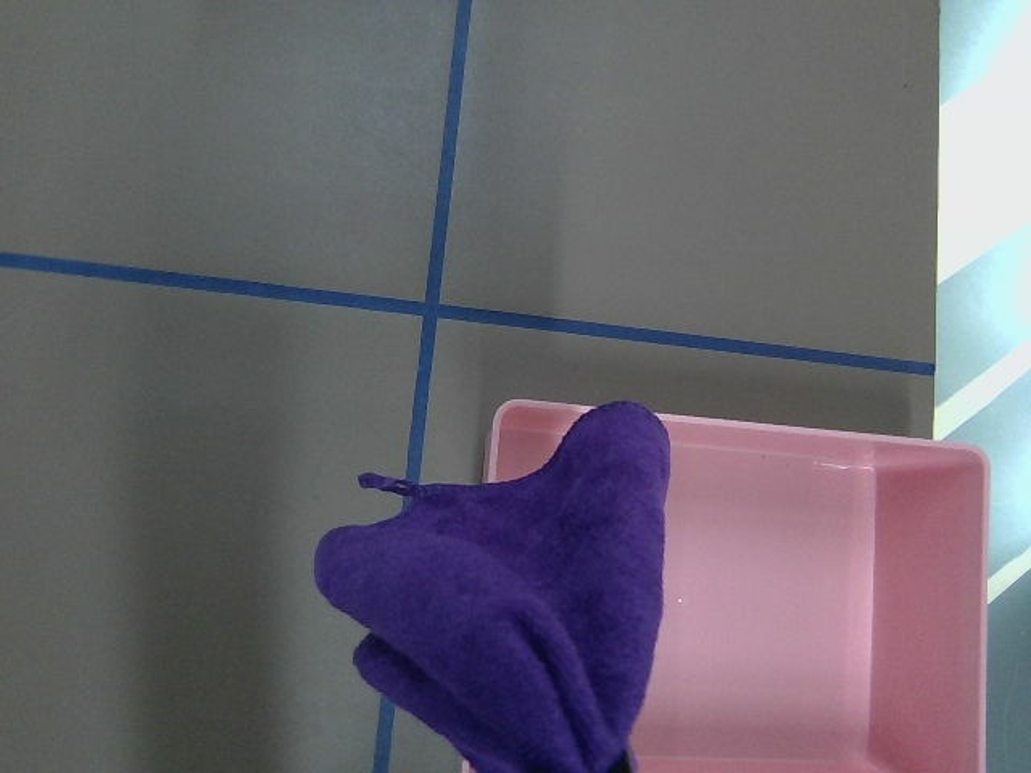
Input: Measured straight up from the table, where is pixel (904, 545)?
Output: 3.5 centimeters.
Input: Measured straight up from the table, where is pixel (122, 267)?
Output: 0.0 centimeters.
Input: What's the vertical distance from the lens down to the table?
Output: 52.8 centimeters.
